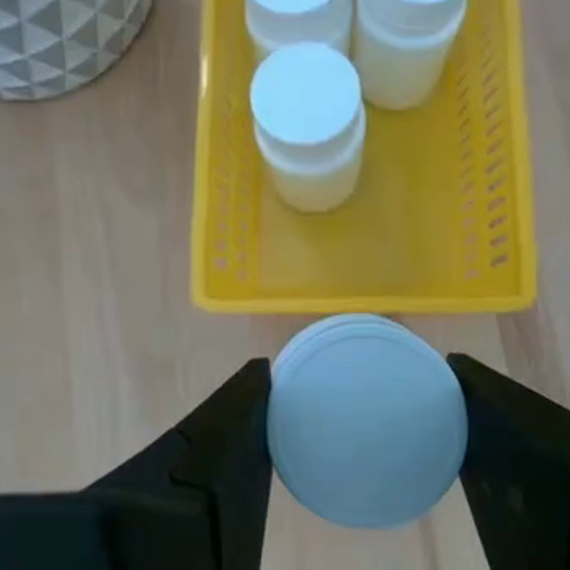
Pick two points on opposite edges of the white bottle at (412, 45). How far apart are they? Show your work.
Real span ≈ 3.5 cm
Edges: (353, 45), (449, 45)
Apparent span = 449 − 353 = 96 px
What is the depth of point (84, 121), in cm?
25.0
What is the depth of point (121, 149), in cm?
24.7
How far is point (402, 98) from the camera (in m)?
0.223
